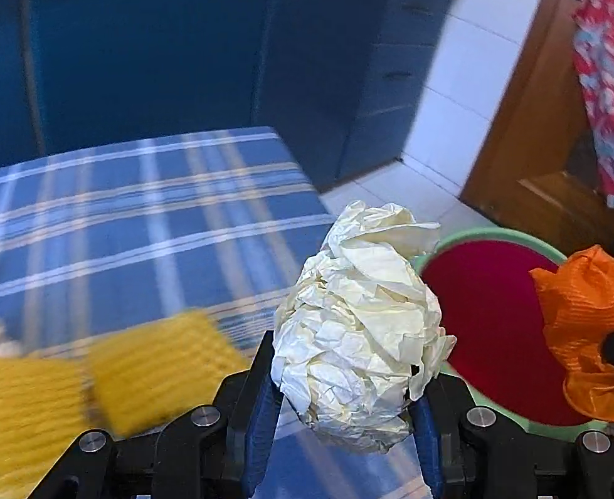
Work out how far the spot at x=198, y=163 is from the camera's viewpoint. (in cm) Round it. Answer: 37 centimetres.
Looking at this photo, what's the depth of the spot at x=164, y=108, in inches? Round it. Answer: 26 inches.
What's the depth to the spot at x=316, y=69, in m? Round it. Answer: 0.88 metres.
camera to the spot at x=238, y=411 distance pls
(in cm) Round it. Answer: 8 centimetres.
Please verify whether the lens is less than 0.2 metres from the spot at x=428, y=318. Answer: Yep.
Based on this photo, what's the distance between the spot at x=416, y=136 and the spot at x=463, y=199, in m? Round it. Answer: 0.31 metres.
